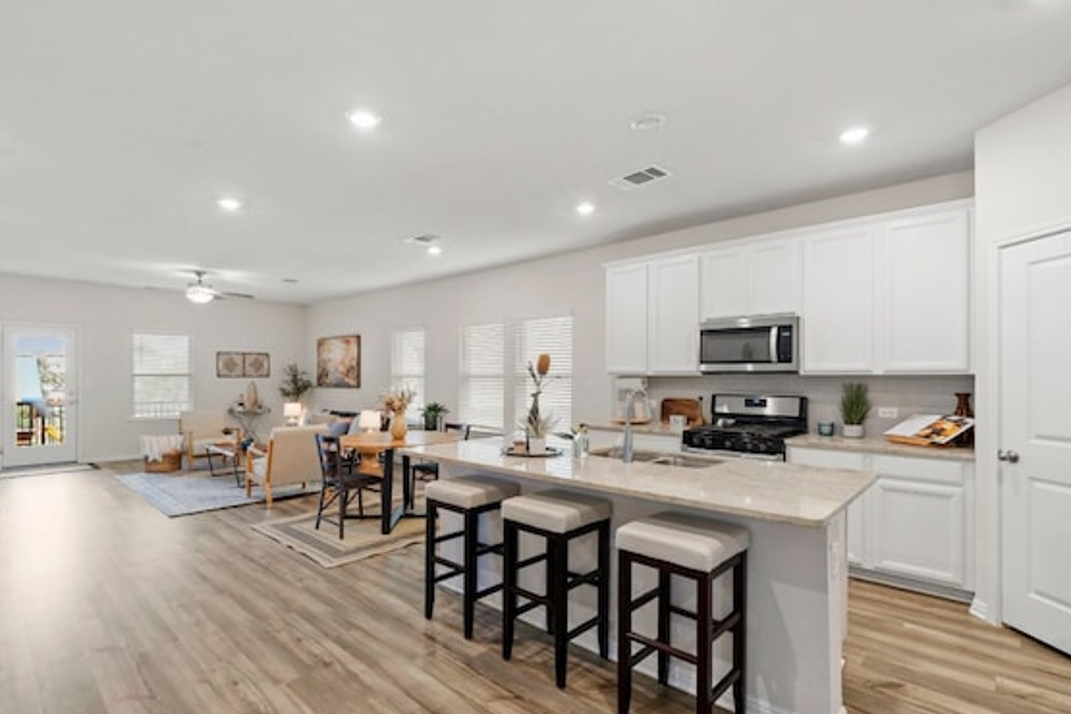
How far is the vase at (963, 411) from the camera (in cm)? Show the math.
Endpoints: (964, 391), (963, 447)
Actual span: about 36.1 cm
Span in pixels = sqrt((964 - 963)^2 + (447 - 391)^2) = 56 px
Focal length: about 560 px
Distance = focal length * actual span / span in pixels = 560 * 36.1 / 56 = 361.0 cm
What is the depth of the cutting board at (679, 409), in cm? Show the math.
Endpoints: (660, 410), (703, 411)
Actual span: about 38.3 cm
Span in pixels = sqrt((703 - 660)^2 + (411 - 410)^2) = 43 px
Distance = focal length * actual span / span in pixels = 560 * 38.3 / 43 = 498.8 cm
